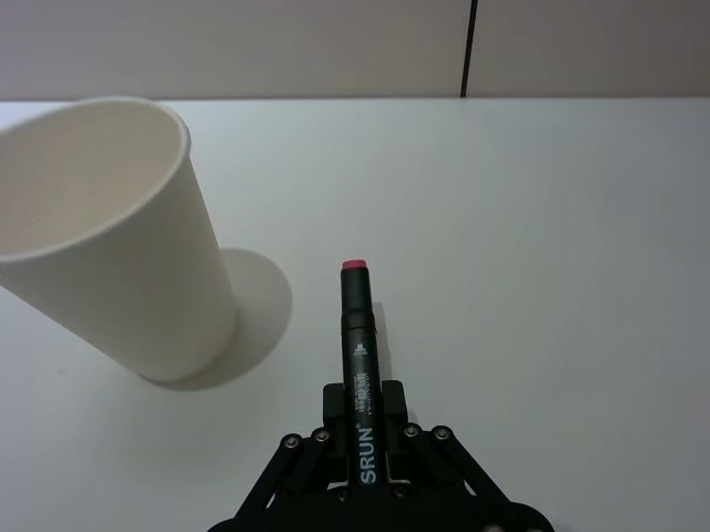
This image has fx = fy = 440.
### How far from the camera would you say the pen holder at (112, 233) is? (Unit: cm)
14.5 cm

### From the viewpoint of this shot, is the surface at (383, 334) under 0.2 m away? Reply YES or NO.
NO

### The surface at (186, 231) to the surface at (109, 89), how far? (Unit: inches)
13.1 in

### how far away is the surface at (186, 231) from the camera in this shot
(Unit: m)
0.179 m

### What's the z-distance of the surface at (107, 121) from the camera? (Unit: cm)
19.0 cm

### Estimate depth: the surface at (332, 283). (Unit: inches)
10.3 in

